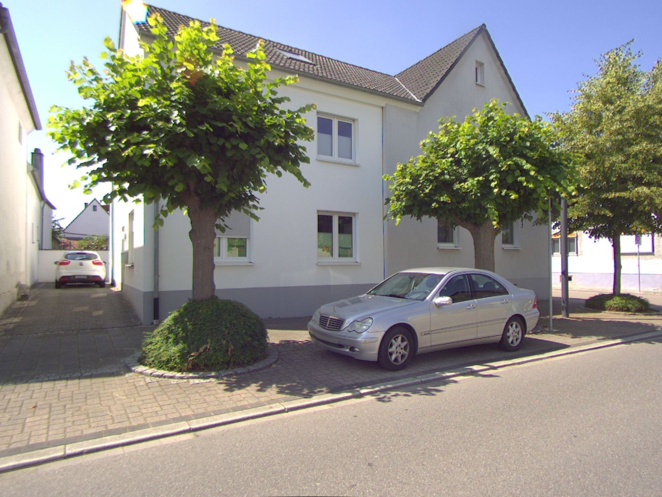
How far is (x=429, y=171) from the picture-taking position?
30.8 feet

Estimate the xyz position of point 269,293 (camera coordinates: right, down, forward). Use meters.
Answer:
(-1.61, 1.12, 10.58)

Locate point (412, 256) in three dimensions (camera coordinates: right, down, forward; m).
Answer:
(2.59, 0.25, 13.10)

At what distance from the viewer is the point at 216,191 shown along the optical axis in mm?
6017

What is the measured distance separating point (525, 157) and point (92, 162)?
845 cm

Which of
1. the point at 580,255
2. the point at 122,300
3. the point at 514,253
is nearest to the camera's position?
the point at 122,300

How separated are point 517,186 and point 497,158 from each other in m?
2.15

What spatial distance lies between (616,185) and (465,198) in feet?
21.1

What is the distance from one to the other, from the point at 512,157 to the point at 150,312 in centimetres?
856

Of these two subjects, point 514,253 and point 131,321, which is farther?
point 514,253

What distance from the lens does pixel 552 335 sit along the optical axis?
339 inches

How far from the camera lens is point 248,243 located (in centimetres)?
1039

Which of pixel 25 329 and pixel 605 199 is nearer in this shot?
pixel 25 329

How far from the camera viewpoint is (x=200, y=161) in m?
5.13

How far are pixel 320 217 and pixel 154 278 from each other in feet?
24.7

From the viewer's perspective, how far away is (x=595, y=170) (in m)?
12.9

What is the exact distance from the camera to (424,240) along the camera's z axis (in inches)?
529

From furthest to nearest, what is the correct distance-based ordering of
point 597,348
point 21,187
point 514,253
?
point 514,253
point 21,187
point 597,348

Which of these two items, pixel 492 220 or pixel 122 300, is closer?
pixel 492 220

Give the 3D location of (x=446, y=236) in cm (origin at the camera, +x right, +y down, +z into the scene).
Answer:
(406, -40, 1456)

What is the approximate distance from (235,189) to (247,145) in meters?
0.76

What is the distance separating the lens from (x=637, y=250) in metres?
25.0

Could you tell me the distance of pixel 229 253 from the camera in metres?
10.2
